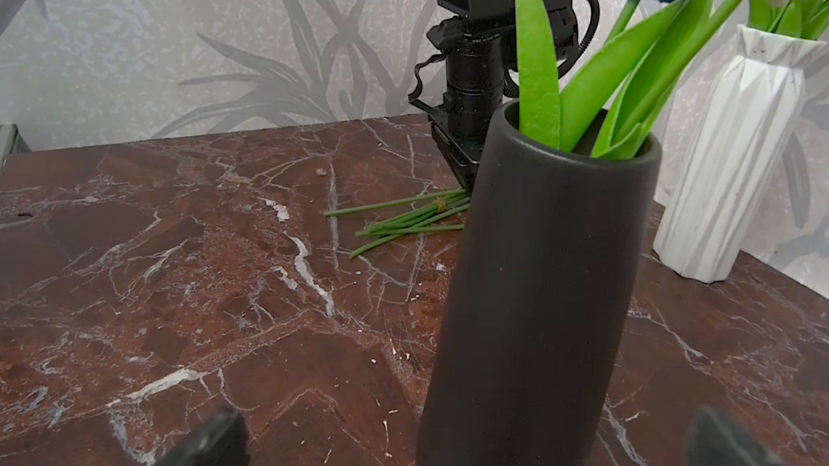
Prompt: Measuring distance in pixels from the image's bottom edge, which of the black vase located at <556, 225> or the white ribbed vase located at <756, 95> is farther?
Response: The white ribbed vase.

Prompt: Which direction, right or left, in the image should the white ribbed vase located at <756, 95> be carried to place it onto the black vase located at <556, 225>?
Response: Left.

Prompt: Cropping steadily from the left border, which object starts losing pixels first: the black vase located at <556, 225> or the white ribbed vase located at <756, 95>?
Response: The black vase.

